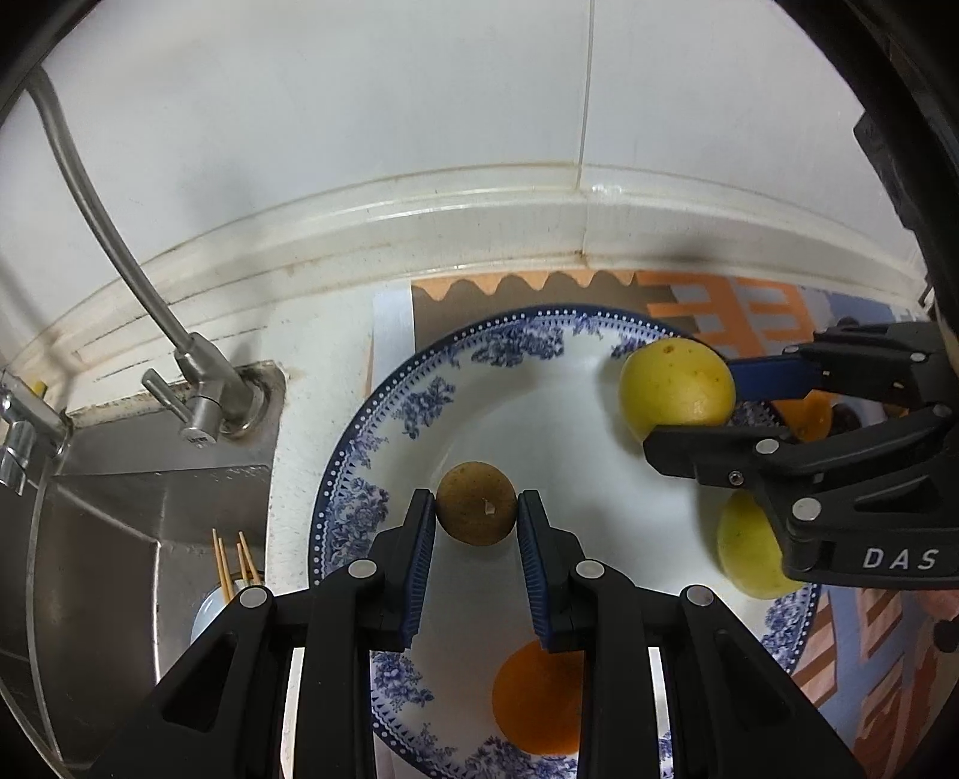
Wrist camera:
To place the orange @ (536, 698) at the plate @ (383, 431), the robot would have to move it horizontally to the left in the image.
In image terms, the vertical direction the small brown fruit @ (476, 512) must move to reach the orange @ (536, 698) is down.
Sliding the orange @ (536, 698) over to the plate @ (383, 431) would move it in the image in this vertical direction: up.
Pushing the orange @ (536, 698) to the plate @ (383, 431) moves it, in depth from the camera, farther
